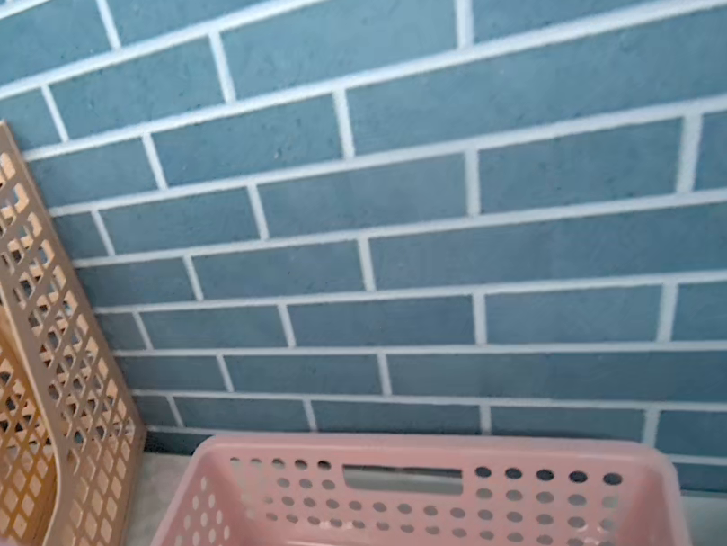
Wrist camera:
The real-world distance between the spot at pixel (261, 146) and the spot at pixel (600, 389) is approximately two hundred fifty-three millimetres.
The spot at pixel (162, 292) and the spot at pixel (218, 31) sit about one hundred eighty-eight millimetres from each other.
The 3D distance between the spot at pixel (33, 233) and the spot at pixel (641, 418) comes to four hundred twenty-three millimetres.
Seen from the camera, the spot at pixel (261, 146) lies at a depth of four hundred millimetres.
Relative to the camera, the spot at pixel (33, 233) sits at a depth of four hundred fifteen millimetres.
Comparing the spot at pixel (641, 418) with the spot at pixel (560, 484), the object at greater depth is the spot at pixel (641, 418).
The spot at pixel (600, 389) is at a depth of four hundred twenty-three millimetres.
